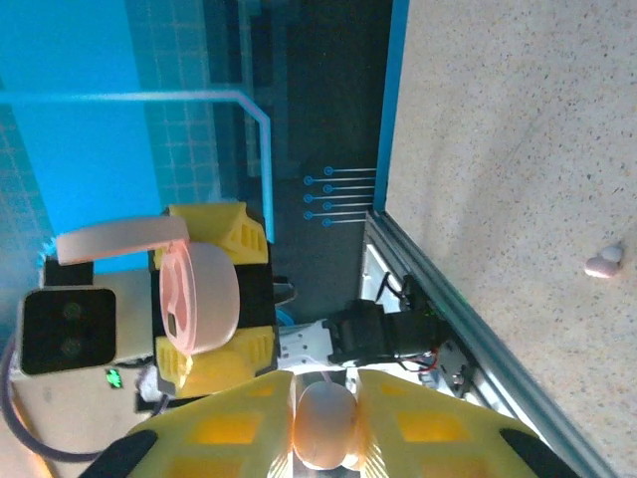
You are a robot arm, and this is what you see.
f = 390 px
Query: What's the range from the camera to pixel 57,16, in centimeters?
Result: 55.3 centimeters.
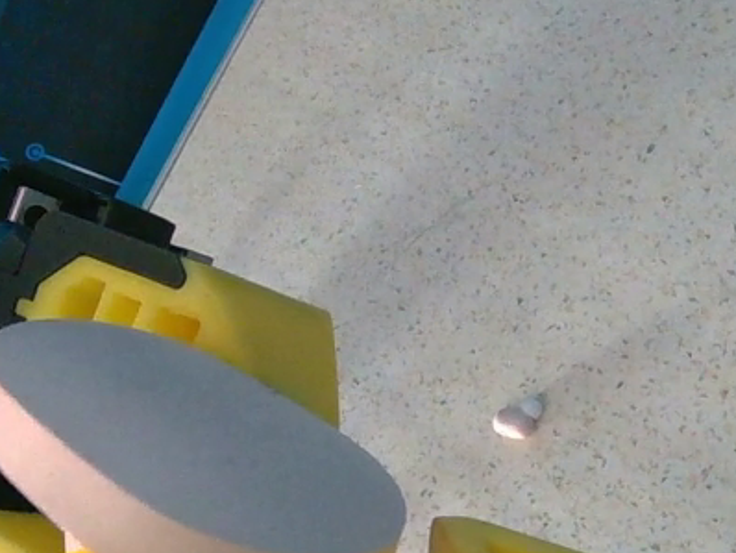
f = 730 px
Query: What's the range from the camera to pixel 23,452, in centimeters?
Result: 7.2 centimeters.
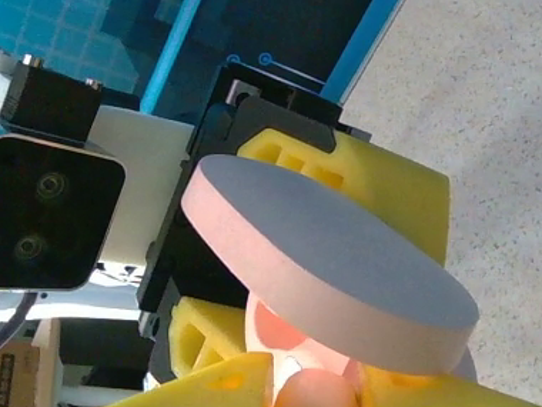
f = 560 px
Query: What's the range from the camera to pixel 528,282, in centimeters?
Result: 41.1 centimeters.
